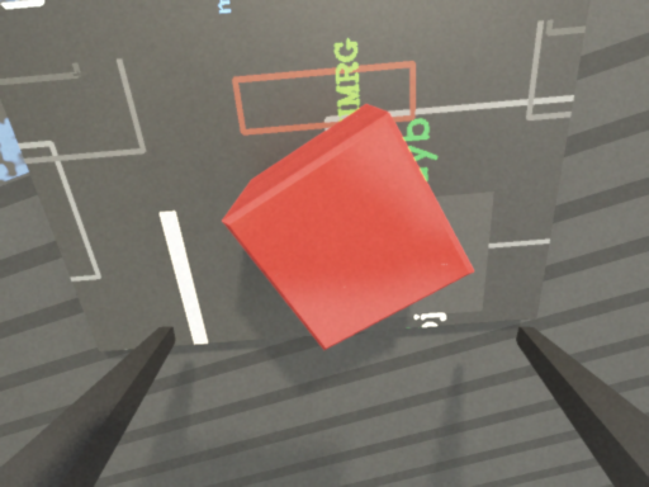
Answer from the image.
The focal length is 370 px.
What depth would a depth sensor at the camera report for the book near <250, 93>? Round it.
Answer:
About 4 inches from the camera.
Tell me the distance between the camera and the block near <347, 228>. Round it.
Answer:
Roughly 3 inches.
Estimate depth: pixel <280, 396>. Round it.
Answer:
It's about 7 inches away.
Estimate the distance from the camera to pixel <3, 438>. Round it.
Answer:
Its depth is about 7 inches.
distance from camera to pixel <192, 188>? Round it.
Answer:
Approximately 5 inches.
For the log: distance between the book near <250, 93> and the block near <347, 228>? Round it.
Answer:
Looks like 2 inches.
Give me the depth of pixel <156, 402>. Round it.
Answer:
7 inches, roughly.
Please compute the straight-line distance between pixel <58, 284> and pixel <156, 402>. Round it.
Answer:
Roughly 3 inches in a straight line.
